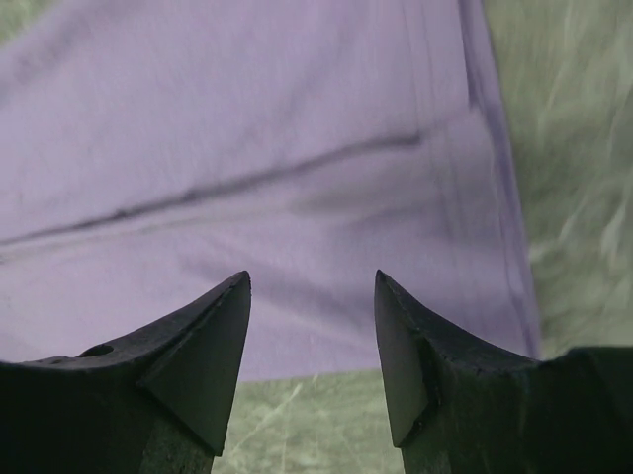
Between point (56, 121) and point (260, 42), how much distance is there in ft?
0.446

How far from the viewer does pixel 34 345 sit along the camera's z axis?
0.959ft

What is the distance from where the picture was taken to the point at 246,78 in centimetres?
17.7

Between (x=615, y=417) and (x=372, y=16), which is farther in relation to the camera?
(x=372, y=16)

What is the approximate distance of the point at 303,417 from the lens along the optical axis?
0.235 metres

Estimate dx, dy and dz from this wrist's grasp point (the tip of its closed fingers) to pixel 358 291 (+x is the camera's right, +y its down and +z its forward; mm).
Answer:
(22, 10, 45)

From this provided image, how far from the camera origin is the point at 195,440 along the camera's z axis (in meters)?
0.088

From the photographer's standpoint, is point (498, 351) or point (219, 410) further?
point (219, 410)

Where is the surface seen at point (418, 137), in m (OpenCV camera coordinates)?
(0.040, -0.041, 0.162)

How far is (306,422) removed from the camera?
0.235 metres

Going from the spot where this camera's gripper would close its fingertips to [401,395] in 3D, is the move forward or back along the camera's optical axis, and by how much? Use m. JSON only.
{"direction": "back", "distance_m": 0.054}

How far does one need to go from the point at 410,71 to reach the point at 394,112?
0.66 inches

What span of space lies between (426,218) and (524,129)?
0.171 ft

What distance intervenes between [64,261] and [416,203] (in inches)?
9.02

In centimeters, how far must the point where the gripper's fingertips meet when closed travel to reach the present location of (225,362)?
4.8

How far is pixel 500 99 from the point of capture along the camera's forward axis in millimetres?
149

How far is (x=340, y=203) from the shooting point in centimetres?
18.2

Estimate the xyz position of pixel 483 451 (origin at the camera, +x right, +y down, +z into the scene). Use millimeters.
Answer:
(22, 30, 54)

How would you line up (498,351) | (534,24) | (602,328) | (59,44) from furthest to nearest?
1. (59,44)
2. (602,328)
3. (534,24)
4. (498,351)

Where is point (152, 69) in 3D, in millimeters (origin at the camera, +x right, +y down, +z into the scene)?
(-85, -82, 191)

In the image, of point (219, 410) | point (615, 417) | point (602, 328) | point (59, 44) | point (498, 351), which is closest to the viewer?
point (615, 417)

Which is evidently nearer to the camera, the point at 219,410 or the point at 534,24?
the point at 219,410

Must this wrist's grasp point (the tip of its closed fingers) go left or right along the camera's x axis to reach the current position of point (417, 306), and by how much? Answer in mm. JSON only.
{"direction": "right", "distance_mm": 31}

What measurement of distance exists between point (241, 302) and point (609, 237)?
0.478ft

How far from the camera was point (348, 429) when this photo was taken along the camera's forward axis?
22.6cm

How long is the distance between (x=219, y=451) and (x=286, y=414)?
0.139 meters

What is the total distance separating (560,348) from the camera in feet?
0.570
